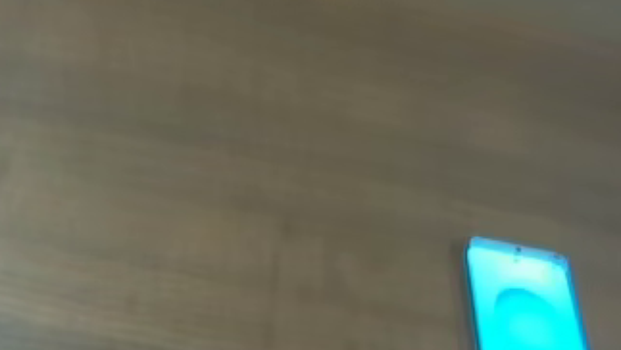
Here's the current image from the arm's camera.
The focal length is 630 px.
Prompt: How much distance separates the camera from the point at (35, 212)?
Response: In camera coordinates, the point at (35, 212) has a depth of 328 millimetres.

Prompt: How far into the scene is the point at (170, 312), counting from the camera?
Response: The depth of the point at (170, 312) is 318 millimetres.

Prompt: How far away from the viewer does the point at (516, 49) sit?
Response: The point at (516, 49) lies at roughly 581 millimetres from the camera.

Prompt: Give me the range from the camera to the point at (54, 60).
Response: Relative to the camera, the point at (54, 60) sits at a depth of 403 millimetres.

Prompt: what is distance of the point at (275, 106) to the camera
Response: In camera coordinates, the point at (275, 106) has a depth of 442 millimetres.

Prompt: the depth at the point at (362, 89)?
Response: In this image, the depth of the point at (362, 89) is roughly 483 millimetres.

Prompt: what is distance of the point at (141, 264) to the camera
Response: Relative to the camera, the point at (141, 264) sits at a depth of 330 millimetres.

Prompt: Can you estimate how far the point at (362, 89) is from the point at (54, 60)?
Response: The straight-line distance between the point at (54, 60) and the point at (362, 89) is 222 millimetres.

